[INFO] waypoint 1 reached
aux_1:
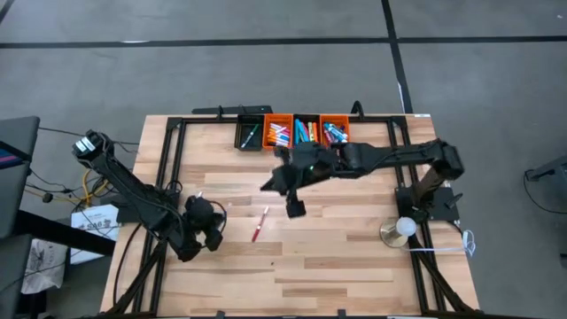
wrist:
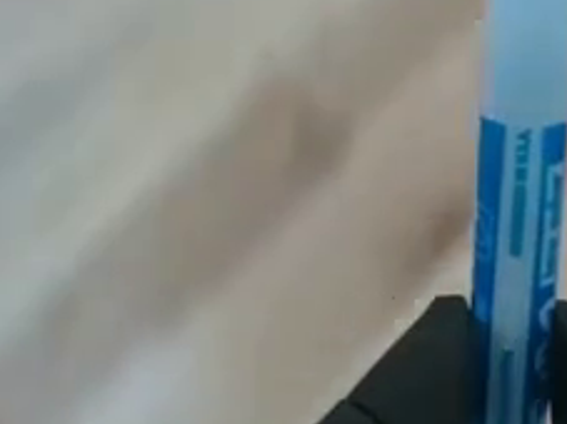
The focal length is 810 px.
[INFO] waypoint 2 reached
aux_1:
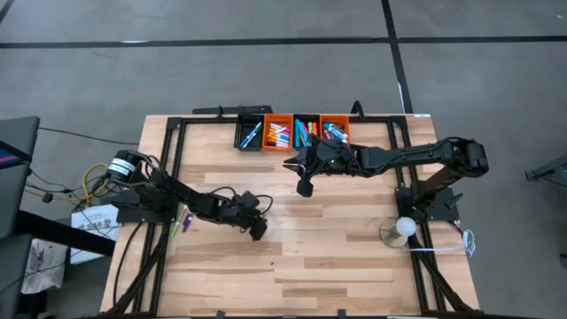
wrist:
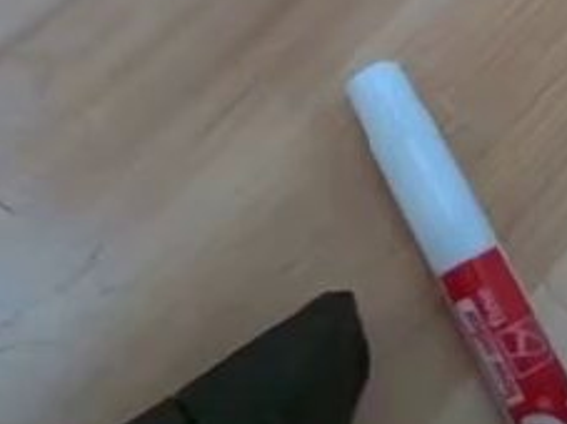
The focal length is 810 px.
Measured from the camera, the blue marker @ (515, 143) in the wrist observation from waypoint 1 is 86 mm away.
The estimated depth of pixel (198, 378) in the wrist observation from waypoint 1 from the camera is 219 mm.
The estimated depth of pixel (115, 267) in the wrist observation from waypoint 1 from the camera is 233 mm.
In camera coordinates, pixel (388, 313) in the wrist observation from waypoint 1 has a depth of 226 mm.
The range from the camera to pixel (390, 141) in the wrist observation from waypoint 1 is 251 mm.
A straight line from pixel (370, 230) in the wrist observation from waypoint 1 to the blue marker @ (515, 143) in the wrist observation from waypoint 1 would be 151 mm long.
